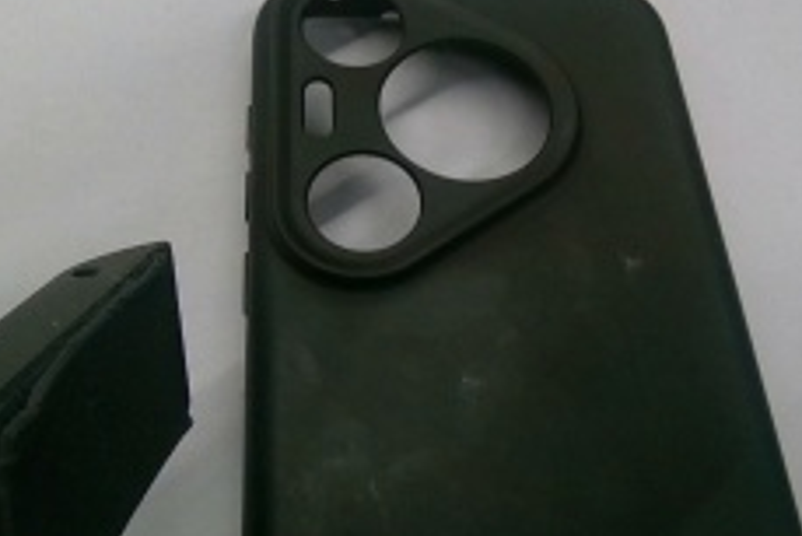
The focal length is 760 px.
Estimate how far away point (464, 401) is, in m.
0.109
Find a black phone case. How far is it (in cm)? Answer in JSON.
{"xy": [523, 520], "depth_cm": 10.3}
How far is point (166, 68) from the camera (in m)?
0.140
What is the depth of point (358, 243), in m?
0.129
